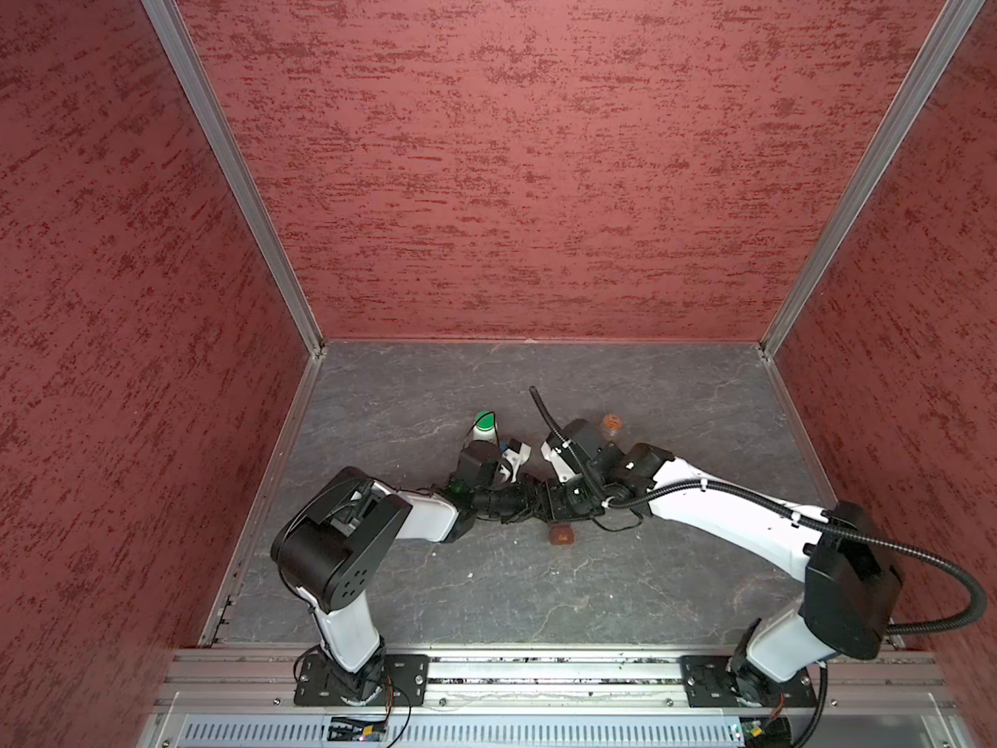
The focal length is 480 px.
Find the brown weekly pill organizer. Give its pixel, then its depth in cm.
(562, 534), 86.5 cm
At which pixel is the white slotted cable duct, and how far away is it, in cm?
(721, 731), 72.3 cm
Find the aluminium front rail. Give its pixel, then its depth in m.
(196, 682), 0.780 m
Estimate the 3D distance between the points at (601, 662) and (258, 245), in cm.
105.5
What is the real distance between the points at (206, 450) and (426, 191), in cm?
63.6
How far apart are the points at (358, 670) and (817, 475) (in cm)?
96.8
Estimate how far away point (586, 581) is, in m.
0.86
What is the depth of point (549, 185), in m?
0.93
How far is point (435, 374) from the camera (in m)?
1.18
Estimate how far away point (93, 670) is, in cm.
63.4
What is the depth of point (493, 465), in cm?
76.7
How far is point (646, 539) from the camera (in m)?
0.91
